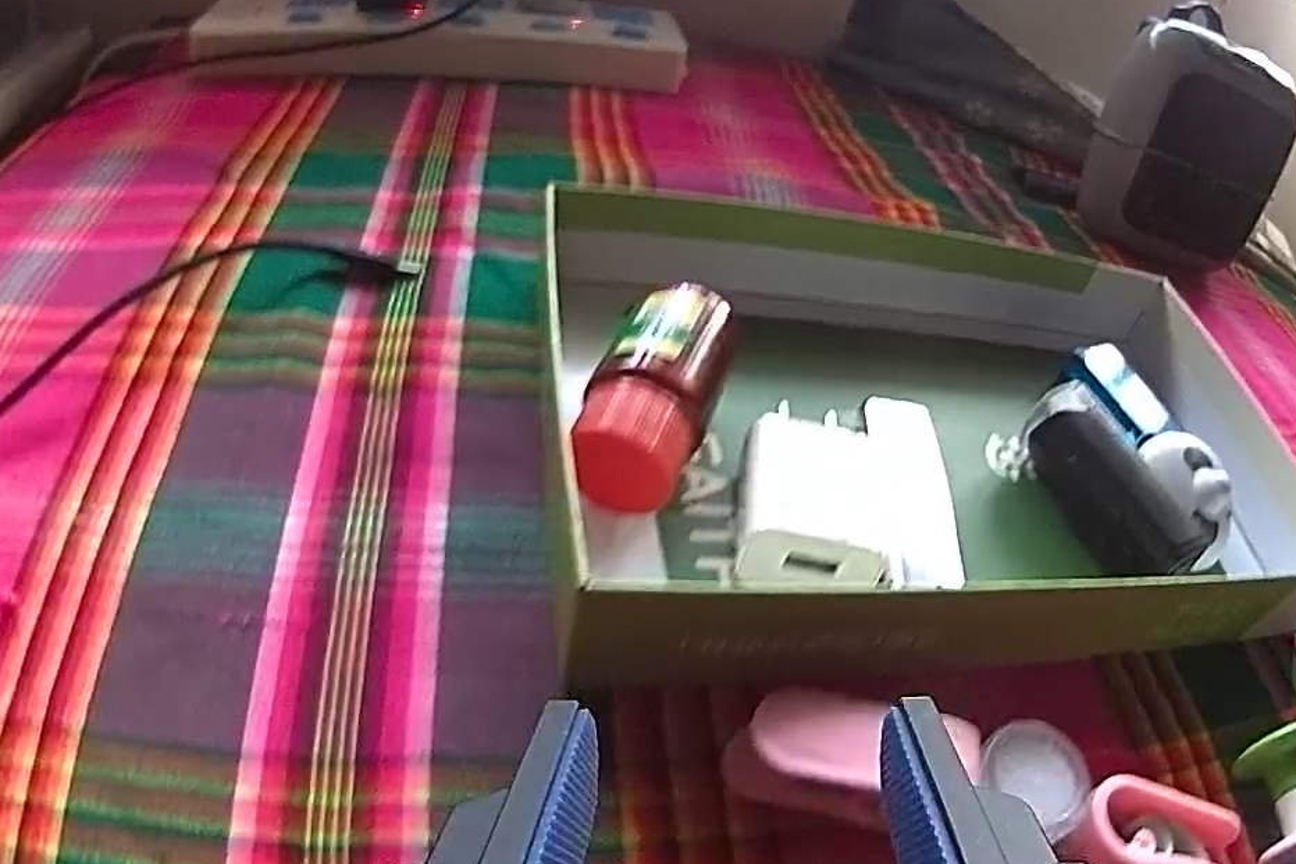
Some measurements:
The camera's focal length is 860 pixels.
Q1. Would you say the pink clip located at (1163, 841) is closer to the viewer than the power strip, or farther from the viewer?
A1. Closer

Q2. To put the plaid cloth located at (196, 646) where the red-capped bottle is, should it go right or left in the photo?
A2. Right

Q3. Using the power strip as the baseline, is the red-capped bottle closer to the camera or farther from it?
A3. Closer

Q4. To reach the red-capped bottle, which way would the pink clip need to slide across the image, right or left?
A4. Left

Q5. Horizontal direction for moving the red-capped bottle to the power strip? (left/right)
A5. Left

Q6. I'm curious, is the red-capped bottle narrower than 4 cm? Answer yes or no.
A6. Yes

